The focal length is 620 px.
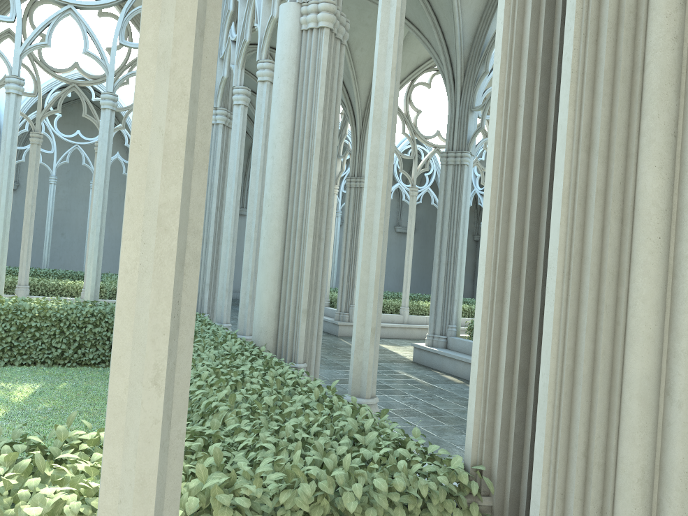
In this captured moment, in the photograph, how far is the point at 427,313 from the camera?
17.4 m

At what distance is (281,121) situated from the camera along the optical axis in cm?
565

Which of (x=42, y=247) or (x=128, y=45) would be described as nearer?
(x=128, y=45)

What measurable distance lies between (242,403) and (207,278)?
6643 mm

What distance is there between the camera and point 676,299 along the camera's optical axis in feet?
6.64

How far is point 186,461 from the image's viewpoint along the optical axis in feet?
7.85

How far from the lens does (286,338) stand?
219 inches

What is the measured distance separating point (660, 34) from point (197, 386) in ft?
10.2

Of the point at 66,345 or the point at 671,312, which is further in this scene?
the point at 66,345

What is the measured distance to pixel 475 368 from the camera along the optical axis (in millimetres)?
2518

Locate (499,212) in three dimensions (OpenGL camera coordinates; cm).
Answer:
(63, 18, -251)

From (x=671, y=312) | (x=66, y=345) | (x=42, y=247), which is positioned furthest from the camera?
(x=42, y=247)

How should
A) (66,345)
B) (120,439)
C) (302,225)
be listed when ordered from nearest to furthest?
(120,439) < (302,225) < (66,345)

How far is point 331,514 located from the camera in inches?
89.0

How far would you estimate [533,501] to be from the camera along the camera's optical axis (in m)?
2.15

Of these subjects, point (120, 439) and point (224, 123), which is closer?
point (120, 439)

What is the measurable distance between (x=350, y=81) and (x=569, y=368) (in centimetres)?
1419

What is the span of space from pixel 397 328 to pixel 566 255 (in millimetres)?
14236

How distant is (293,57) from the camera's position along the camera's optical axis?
5.66 m

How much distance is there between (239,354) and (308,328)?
0.78 meters

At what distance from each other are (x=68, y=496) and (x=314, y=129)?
13.6 feet

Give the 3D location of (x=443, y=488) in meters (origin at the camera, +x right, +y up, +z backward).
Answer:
(0.39, -0.89, -2.39)

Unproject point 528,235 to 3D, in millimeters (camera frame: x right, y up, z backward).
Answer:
(734, 89, -2463)
